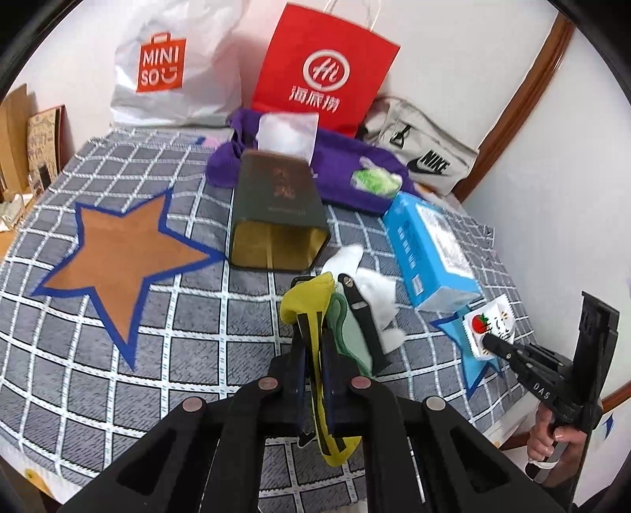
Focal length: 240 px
The direct distance between the yellow sock @ (310, 308) and the small snack sachet @ (489, 328) works out to twenty-two centimetres.
The camera sees the small snack sachet @ (489, 328) at a depth of twenty-one centimetres.
Measured point to point, point (409, 388) and point (370, 215) are twenty-five centimetres apart.
The vector from point (458, 389) to point (438, 388) has a length of four centimetres.
